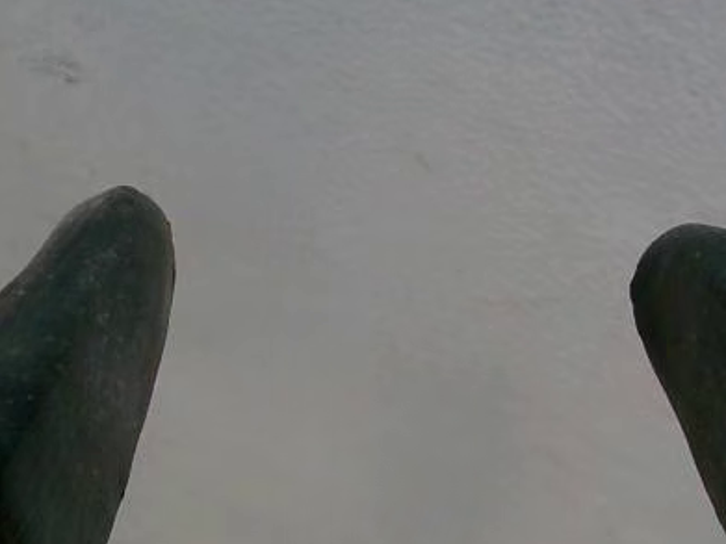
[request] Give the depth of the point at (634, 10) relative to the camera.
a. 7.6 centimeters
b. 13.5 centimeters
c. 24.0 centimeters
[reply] c
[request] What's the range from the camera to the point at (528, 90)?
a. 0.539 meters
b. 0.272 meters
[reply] b
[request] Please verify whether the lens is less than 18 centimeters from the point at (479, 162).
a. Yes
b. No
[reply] b
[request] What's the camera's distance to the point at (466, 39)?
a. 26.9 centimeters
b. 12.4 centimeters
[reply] a
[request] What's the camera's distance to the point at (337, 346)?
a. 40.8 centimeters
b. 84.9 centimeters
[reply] a
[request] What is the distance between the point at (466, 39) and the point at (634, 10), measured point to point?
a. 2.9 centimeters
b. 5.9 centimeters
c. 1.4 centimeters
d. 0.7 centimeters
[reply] b
